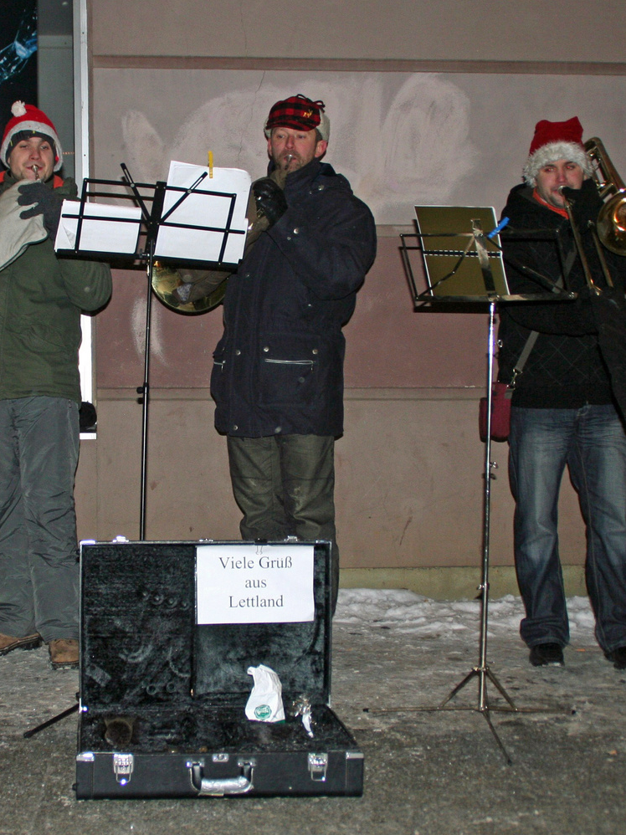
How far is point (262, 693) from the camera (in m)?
2.846
